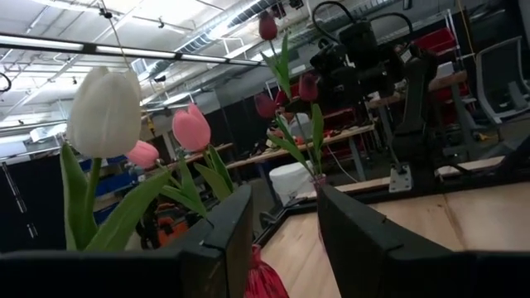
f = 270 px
Prompt: A robot must reject the incorrect claim about distance to the camera. Which does it reject: the big green leaf @ [117, 228] is nearer or the maroon tulip @ [266, 106] is nearer?
Response: the maroon tulip is nearer

Prompt: To close the gap between the big green leaf @ [117, 228] and the red vase @ [260, 278] by moving only the big green leaf @ [117, 228], which way should the arm slide it in the image, left or right?
Response: right

Prompt: For the maroon tulip @ [266, 106] and the big green leaf @ [117, 228] to be equally far from the camera by moving only the big green leaf @ [117, 228], should the big green leaf @ [117, 228] go away from the camera or toward the camera?
Response: away from the camera

Prompt: Would the big green leaf @ [117, 228] get closer to the centre if the camera's view shifted left?
Response: yes

Prompt: Moving your eyes upward from the bottom of the picture, which do you hit first: the maroon tulip @ [266, 106] or the big green leaf @ [117, 228]?
Response: the big green leaf

